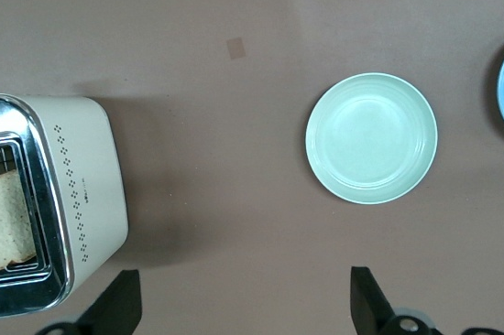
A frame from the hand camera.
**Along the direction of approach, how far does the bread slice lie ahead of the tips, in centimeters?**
21.1 centimeters

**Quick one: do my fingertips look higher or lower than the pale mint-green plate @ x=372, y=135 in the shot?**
lower

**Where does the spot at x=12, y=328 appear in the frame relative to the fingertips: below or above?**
below

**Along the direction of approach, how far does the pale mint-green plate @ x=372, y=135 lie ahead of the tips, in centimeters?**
39.0 centimeters

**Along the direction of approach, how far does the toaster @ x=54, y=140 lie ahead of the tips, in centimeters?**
23.8 centimeters

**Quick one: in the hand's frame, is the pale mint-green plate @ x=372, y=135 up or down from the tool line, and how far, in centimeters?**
3.8 centimeters up

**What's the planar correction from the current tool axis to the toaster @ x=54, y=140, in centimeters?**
23.4 centimeters left; 4.3 centimeters up

